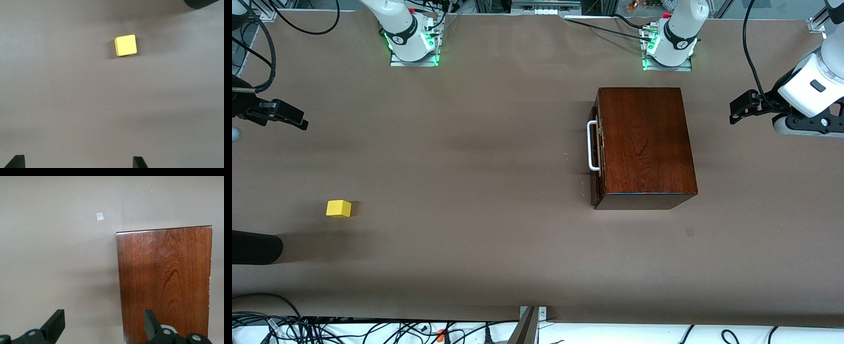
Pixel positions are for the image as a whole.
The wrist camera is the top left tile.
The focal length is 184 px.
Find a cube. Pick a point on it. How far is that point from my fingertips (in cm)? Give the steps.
Where the fingertips would meet: pixel (80, 161), depth ≈ 16.4 cm
Cube: pixel (126, 45), depth ≈ 49.2 cm
Forward = object depth - fingertip depth = 49.2 - 16.4 = 32.8 cm
Right of the fingertips ≈ 10.0 cm
Down from the fingertips ≈ -19.0 cm
Straight-line distance = sqrt(forward^2 + right^2 + down^2) = sqrt(32.8^2 + 10.0^2 + (-19.0)^2) = 39.2 cm
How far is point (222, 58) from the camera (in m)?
0.54
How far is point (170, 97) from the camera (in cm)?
56.5
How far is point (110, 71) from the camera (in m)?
0.55
